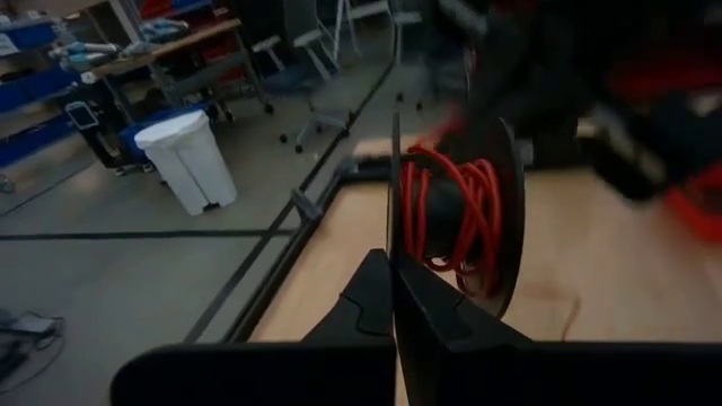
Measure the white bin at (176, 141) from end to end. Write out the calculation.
True size ~ 61.1 cm
Endpoints: (168, 120), (202, 208)
Size in the image = sqrt((202 - 168)**2 + (208 - 120)**2) = 94 px
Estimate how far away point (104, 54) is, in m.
3.061
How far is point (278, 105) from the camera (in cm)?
420.8
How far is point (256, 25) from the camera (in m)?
3.351
